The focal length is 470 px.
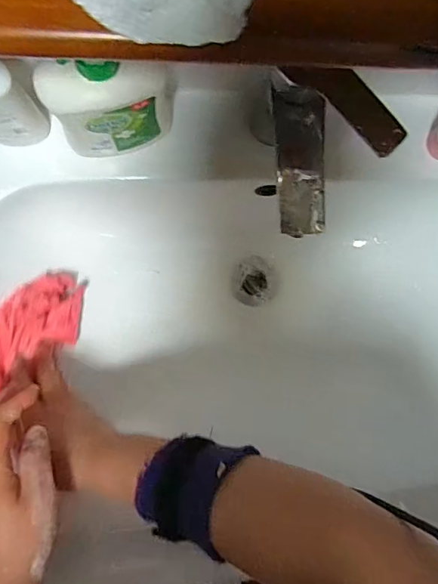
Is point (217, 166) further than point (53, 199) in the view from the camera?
Yes

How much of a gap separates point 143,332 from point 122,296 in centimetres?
5.6

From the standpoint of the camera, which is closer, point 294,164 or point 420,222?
point 294,164

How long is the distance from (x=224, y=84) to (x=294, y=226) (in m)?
0.250

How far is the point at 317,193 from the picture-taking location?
371 mm

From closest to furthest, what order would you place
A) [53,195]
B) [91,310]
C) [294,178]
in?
[294,178]
[53,195]
[91,310]

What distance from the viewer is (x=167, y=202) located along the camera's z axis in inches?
22.97

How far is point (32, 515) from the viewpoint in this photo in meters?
0.346

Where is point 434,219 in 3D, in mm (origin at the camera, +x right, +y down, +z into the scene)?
(269, -91, 568)

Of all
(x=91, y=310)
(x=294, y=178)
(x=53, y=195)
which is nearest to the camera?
(x=294, y=178)

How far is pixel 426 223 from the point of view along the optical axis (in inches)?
22.63

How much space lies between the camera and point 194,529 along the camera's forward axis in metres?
0.365

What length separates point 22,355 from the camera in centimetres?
48.7

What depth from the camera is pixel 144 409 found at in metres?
0.619

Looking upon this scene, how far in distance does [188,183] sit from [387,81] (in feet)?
0.858

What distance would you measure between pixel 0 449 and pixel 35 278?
7.57 inches

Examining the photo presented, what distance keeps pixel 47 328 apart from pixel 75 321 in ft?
0.119

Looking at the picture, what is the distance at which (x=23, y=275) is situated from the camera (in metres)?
0.507

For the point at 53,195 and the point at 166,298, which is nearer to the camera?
the point at 53,195

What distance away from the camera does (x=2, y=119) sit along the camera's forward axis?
0.390 meters

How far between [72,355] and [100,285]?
0.087m

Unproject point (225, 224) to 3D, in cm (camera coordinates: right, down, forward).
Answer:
(0.9, -8.9, 61.4)

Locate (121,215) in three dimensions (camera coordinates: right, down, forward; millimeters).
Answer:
(-113, -90, 565)
